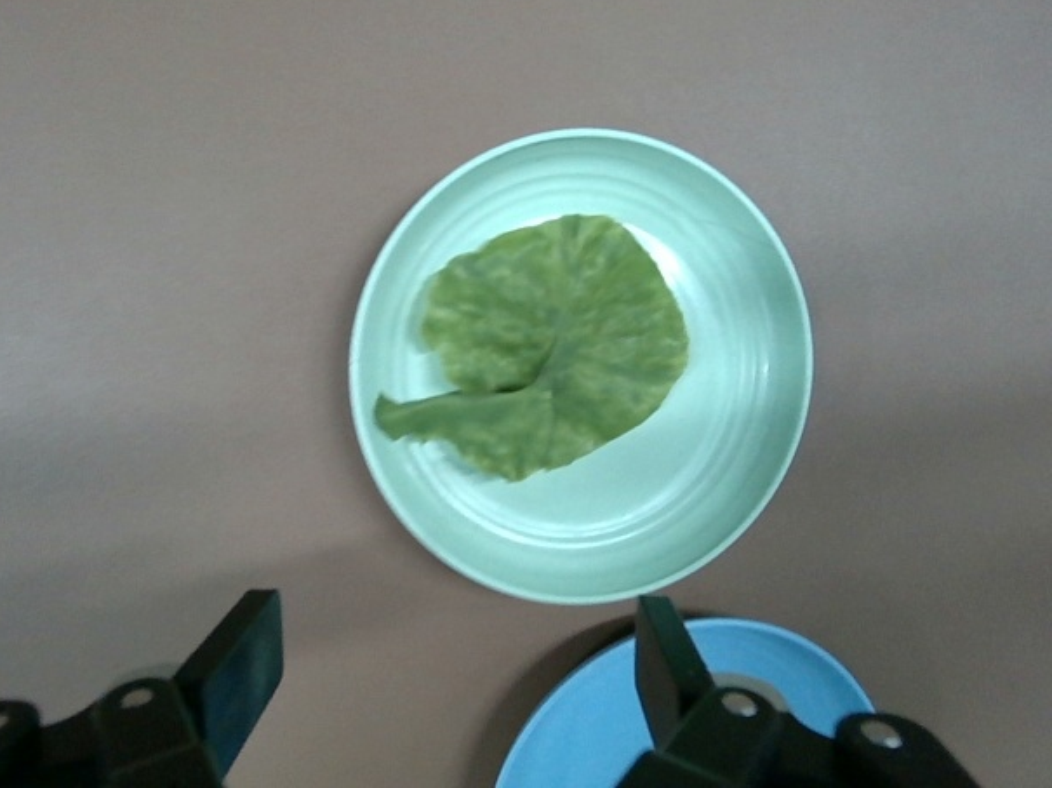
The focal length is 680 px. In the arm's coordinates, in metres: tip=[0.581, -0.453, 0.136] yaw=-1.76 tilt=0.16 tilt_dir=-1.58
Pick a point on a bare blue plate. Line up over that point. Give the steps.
Bare blue plate: at (635, 736)
Spot straight below the gripper: (433, 513)
Offset right in the image: about 0.094 m
Offset up in the image: about -0.118 m
Image right, in the arm's axes = (cos(yaw), sin(yaw)) = (cos(-1.76), sin(-1.76)) = (-0.188, -0.982)
Image up, in the arm's axes = (-sin(yaw), cos(yaw)) = (0.982, -0.188)
Move = offset right * image right + offset up * image up = 0.094 * (-0.188, -0.982) + (-0.118) * (0.982, -0.188) = (-0.134, -0.070) m
New position = tip + move = (0.581, -0.453) + (-0.134, -0.070) = (0.447, -0.523) m
Distance to move = sqrt((-0.134)^2 + (-0.070)^2) = 0.151 m
Lined up before the move (within 0.02 m)? 0.151 >= 0.02, so no
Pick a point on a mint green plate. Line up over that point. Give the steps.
Mint green plate: at (759, 390)
Spot straight below the gripper: (433, 513)
Offset right in the image: about 0.150 m
Offset up in the image: about 0.046 m
Image right, in the arm's axes = (cos(yaw), sin(yaw)) = (cos(-1.76), sin(-1.76)) = (-0.188, -0.982)
Image up, in the arm's axes = (-sin(yaw), cos(yaw)) = (0.982, -0.188)
Move = offset right * image right + offset up * image up = 0.150 * (-0.188, -0.982) + 0.046 * (0.982, -0.188) = (0.017, -0.156) m
New position = tip + move = (0.581, -0.453) + (0.017, -0.156) = (0.598, -0.609) m
Distance to move = sqrt(0.017^2 + (-0.156)^2) = 0.157 m
Lined up before the move (within 0.02 m)? 0.157 >= 0.02, so no
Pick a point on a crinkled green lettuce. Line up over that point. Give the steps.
Crinkled green lettuce: at (550, 343)
Spot straight below the gripper: (433, 513)
Offset right in the image: about 0.052 m
Offset up in the image: about 0.068 m
Image right, in the arm's axes = (cos(yaw), sin(yaw)) = (cos(-1.76), sin(-1.76)) = (-0.188, -0.982)
Image up, in the arm's axes = (-sin(yaw), cos(yaw)) = (0.982, -0.188)
Move = offset right * image right + offset up * image up = 0.052 * (-0.188, -0.982) + 0.068 * (0.982, -0.188) = (0.057, -0.064) m
New position = tip + move = (0.581, -0.453) + (0.057, -0.064) = (0.638, -0.517) m
Distance to move = sqrt(0.057^2 + (-0.064)^2) = 0.086 m
Lined up before the move (within 0.02 m)? 0.086 >= 0.02, so no
